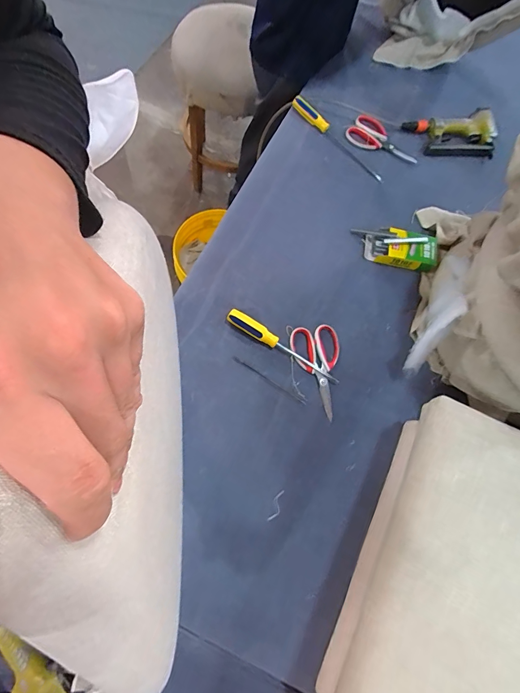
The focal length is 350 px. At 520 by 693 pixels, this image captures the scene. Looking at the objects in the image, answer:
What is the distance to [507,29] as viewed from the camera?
0.849 metres

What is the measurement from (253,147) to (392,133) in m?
0.560

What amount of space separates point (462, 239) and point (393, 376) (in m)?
0.344

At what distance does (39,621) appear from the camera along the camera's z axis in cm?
17.3

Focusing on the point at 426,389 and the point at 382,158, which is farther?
the point at 382,158

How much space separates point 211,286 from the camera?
740 mm

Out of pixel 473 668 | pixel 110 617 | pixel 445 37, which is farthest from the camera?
pixel 445 37

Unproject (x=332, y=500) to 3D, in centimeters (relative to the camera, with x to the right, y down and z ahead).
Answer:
(12.9, 27.5, 65.9)

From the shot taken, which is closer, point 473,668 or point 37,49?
point 37,49

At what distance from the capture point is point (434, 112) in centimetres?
104.0

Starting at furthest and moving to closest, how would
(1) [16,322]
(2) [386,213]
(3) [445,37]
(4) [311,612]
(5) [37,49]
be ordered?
(3) [445,37], (2) [386,213], (4) [311,612], (5) [37,49], (1) [16,322]

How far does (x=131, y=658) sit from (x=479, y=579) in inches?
16.37

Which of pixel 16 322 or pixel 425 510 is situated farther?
pixel 425 510

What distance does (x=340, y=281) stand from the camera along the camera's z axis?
0.791 m

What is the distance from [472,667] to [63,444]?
0.549 metres

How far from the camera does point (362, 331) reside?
2.525 ft

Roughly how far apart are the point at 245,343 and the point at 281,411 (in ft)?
0.495

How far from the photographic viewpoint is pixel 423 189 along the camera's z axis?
2.964 feet

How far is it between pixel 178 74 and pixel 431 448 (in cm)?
151.1

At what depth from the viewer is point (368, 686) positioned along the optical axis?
431 millimetres

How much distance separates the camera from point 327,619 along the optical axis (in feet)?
1.945

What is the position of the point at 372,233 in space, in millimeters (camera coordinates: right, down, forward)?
(254, -260, 806)

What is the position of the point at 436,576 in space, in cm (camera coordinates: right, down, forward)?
(22.0, 28.6, 46.7)
